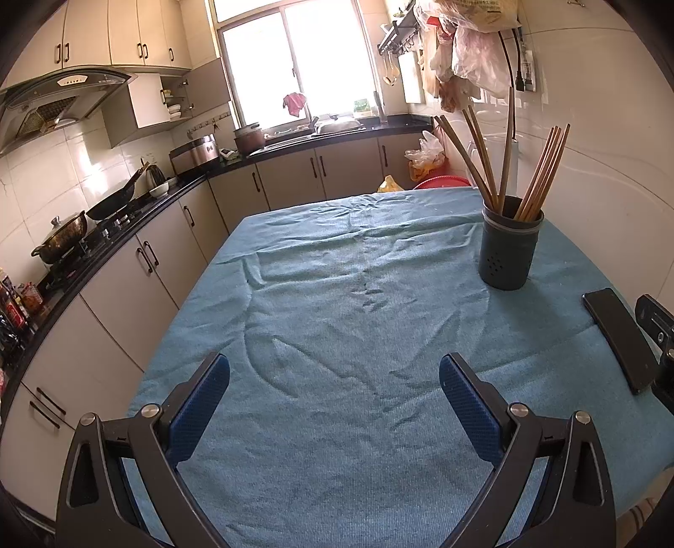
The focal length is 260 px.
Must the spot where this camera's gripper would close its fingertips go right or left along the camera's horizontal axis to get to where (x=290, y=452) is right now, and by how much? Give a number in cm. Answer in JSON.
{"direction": "left", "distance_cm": 3.8}

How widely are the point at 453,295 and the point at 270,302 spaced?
0.800ft

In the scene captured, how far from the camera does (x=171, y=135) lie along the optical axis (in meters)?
1.68

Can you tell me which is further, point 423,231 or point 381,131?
point 381,131

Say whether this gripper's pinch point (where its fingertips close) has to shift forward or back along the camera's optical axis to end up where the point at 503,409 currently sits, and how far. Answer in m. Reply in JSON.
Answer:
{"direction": "back", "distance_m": 0.067}

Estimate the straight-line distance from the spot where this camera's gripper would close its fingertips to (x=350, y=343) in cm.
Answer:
14.6

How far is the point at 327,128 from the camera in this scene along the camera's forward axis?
1.44 m

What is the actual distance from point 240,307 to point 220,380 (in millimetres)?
268

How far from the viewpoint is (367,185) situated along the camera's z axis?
1.49 metres

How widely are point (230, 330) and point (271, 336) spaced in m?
0.07

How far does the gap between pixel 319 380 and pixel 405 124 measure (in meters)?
1.60

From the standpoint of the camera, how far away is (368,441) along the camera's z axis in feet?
0.60

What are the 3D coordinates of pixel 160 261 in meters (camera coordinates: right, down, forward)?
(-0.817, -0.092, 1.009)

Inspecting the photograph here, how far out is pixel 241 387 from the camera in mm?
245

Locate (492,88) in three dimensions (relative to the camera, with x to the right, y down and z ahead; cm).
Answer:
(44.3, -53.9, 47.2)

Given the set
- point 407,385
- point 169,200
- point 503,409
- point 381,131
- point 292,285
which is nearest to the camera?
point 503,409

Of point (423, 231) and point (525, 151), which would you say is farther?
point (525, 151)

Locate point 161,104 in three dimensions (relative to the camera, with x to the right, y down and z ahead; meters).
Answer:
(-1.211, -1.228, 1.173)

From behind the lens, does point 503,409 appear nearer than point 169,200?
Yes

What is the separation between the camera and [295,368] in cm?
25.7

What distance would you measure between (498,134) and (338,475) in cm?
96.9

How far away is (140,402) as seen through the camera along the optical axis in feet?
0.76

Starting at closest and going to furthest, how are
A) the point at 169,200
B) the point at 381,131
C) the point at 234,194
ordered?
the point at 169,200 < the point at 381,131 < the point at 234,194

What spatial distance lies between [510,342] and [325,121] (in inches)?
69.20

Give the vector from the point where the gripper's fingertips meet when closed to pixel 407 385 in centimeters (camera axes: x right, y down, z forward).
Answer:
(6.7, 6.1, 8.8)

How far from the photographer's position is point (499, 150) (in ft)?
1.29

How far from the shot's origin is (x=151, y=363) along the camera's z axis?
283 mm
